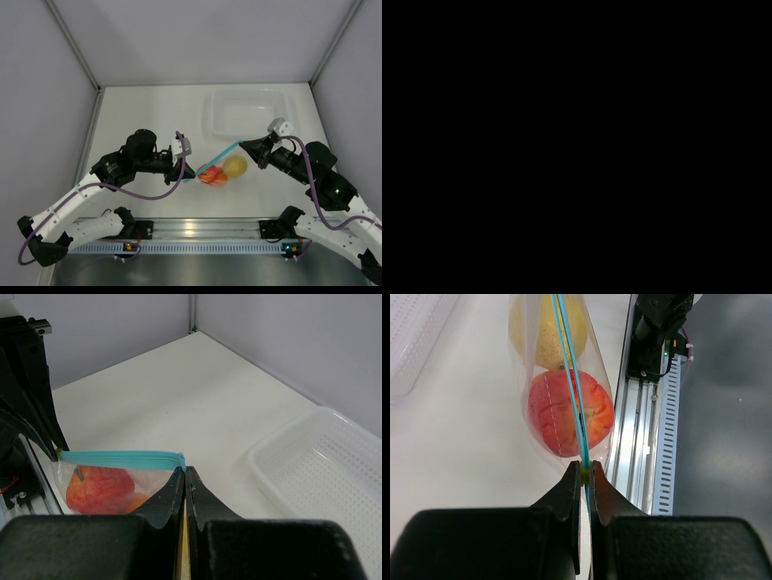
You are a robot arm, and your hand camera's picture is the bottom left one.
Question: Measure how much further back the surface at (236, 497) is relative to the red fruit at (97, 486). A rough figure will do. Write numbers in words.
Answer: Two hundred seventy-four millimetres

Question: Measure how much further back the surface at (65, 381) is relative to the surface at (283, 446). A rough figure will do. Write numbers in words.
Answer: Two hundred seventy-six millimetres

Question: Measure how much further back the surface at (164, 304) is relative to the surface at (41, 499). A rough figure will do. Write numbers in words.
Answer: Three hundred sixty-three millimetres

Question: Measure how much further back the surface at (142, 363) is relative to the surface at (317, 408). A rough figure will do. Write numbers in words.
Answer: Two hundred sixty-eight millimetres

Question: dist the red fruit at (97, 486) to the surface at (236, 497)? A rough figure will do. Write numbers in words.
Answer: Three hundred forty-one millimetres

